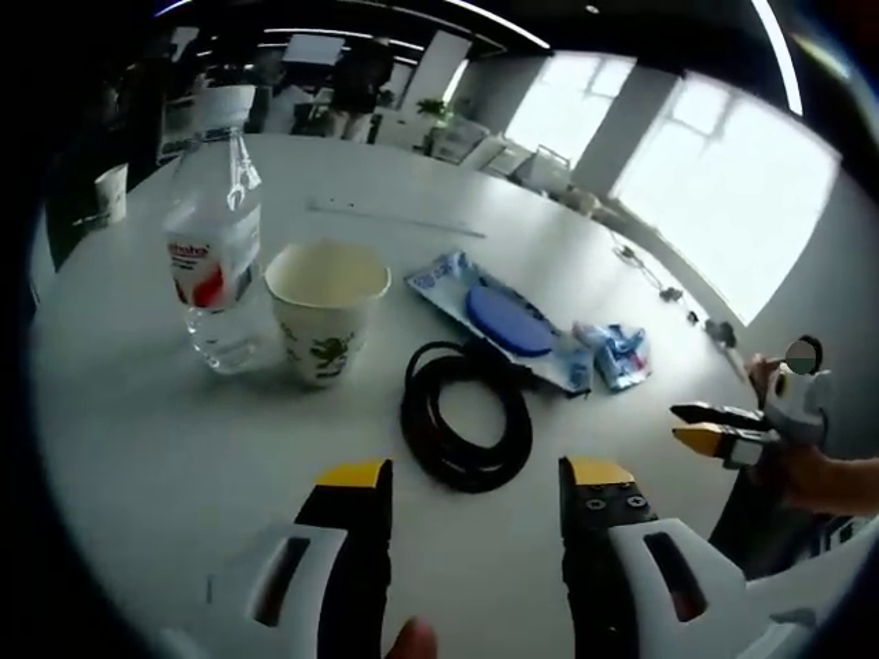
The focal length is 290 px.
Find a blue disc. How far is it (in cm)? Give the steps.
Position in the image: (511, 315)
Edges: (466, 294), (549, 352)
Apparent size = √((549 - 466)² + (352 - 294)²) = 101 px
Physical size ≈ 10.8 cm
Distance from the camera = focal length × physical size / apparent size = 290 × 10.8 / 101 = 31.0 cm
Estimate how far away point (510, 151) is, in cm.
283.2
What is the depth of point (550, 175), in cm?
198.6
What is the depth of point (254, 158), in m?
0.414
